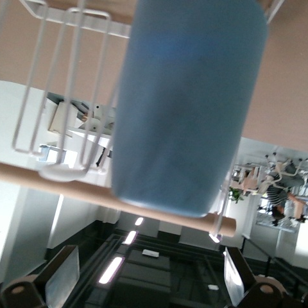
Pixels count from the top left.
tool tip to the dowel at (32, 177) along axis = 1.7 centimetres
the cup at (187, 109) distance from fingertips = 9.6 centimetres
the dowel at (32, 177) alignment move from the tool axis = left: 8.7 centimetres, up: 4.6 centimetres
